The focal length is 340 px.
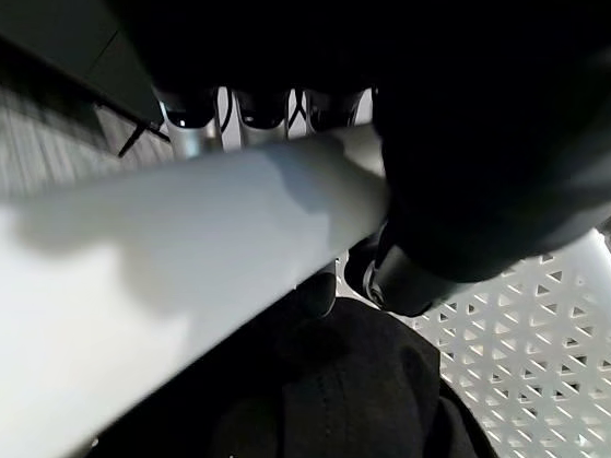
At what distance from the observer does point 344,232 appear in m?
0.087

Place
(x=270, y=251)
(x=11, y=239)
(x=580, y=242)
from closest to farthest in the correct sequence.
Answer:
1. (x=11, y=239)
2. (x=270, y=251)
3. (x=580, y=242)

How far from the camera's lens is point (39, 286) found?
0.050 meters

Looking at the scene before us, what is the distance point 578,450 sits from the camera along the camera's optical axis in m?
0.195

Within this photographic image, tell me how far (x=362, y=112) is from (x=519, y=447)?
233 mm

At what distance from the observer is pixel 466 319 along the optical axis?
0.217 m

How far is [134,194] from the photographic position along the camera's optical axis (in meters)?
0.061

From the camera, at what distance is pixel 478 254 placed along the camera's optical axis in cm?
7.2

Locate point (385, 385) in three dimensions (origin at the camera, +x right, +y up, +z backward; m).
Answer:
(0.024, -0.046, -0.098)

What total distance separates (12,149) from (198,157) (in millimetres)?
1361

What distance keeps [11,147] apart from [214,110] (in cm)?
134.2

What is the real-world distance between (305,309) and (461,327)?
15.3cm

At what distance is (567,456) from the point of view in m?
0.199

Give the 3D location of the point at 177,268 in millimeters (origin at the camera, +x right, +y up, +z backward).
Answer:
(-23, -7, -62)

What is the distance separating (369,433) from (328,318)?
0.038 m

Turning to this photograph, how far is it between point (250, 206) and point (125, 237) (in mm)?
25

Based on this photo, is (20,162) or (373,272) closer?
(373,272)

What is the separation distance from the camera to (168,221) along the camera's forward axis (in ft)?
0.206

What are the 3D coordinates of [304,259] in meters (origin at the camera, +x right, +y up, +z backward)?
(0.000, -0.007, -0.079)

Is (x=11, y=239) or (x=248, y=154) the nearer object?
(x=11, y=239)

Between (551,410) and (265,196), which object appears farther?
(551,410)

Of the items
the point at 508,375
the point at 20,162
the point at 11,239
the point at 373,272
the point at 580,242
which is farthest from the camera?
the point at 20,162

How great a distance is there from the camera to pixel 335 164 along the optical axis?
0.091 m
